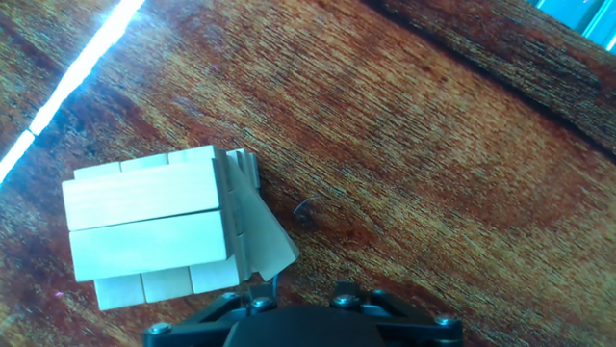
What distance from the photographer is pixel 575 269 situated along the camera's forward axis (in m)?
0.310

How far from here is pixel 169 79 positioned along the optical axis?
322 millimetres

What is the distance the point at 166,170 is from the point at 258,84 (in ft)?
0.403

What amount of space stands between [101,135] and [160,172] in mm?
131

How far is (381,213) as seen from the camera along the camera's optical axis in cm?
31.7

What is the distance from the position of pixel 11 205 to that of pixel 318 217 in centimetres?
22.8

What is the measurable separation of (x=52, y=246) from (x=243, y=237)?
168 millimetres

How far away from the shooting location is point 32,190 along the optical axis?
1.060 feet

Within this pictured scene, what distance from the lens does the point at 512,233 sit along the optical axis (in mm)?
312

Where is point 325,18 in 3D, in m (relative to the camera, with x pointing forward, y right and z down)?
(0.320, 0.011, -0.111)

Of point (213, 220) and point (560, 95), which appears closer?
point (213, 220)

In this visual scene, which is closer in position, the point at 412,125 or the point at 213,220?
the point at 213,220

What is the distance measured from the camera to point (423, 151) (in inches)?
12.43

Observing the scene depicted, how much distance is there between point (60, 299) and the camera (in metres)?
0.321

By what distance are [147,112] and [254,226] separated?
131mm

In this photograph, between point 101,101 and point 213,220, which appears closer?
point 213,220

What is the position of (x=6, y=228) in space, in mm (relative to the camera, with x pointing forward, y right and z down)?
(323, -225, 44)

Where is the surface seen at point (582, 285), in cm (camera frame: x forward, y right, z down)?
(30.9, 19.3, 8.2)

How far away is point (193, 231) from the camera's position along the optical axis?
8.65 inches

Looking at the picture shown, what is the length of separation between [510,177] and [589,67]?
96 mm

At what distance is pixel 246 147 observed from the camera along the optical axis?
32.1 cm
